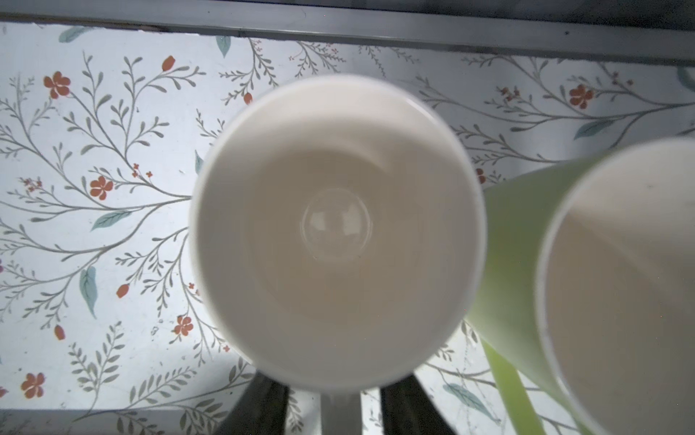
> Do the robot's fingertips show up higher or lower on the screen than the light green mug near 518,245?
lower
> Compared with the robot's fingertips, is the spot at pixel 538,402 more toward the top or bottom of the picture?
bottom
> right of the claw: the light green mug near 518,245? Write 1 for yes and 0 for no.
1
